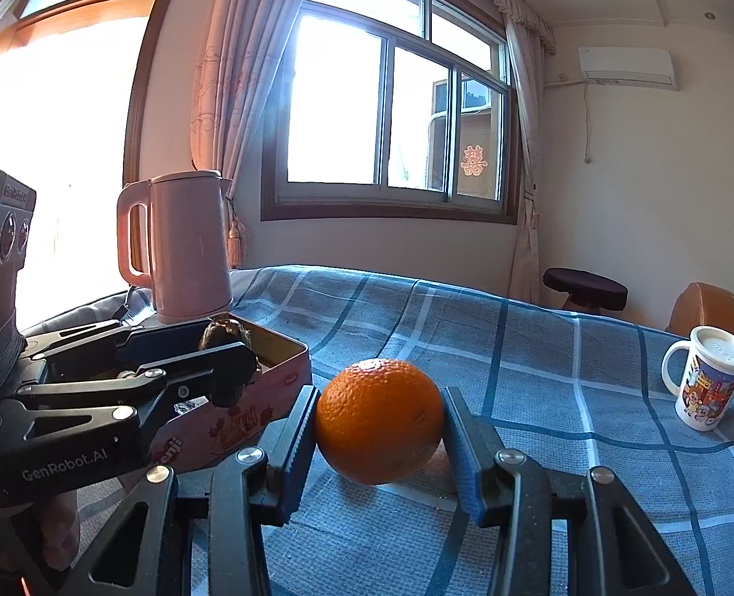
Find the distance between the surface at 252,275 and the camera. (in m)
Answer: 0.560
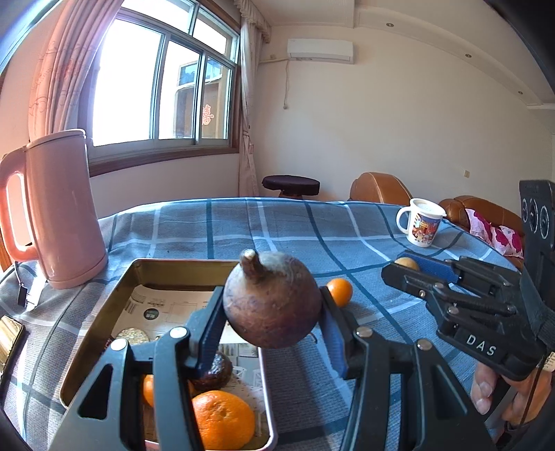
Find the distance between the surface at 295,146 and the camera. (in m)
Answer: 2.359
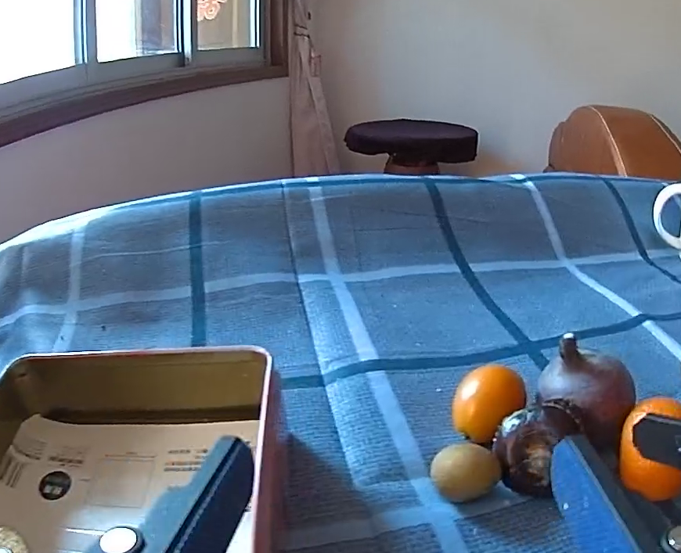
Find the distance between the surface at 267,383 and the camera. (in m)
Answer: 0.190
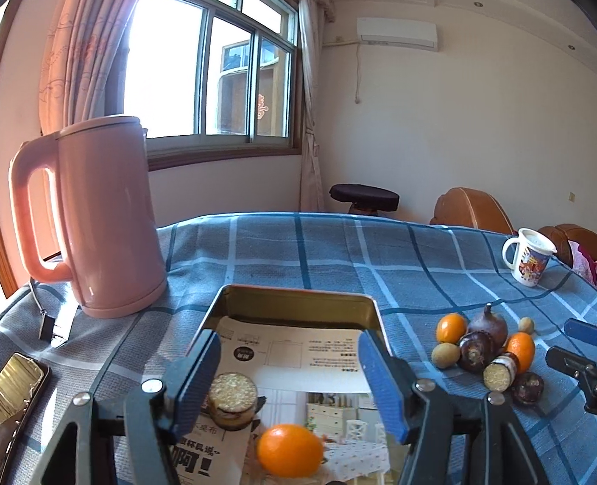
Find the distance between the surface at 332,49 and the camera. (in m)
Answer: 2.126
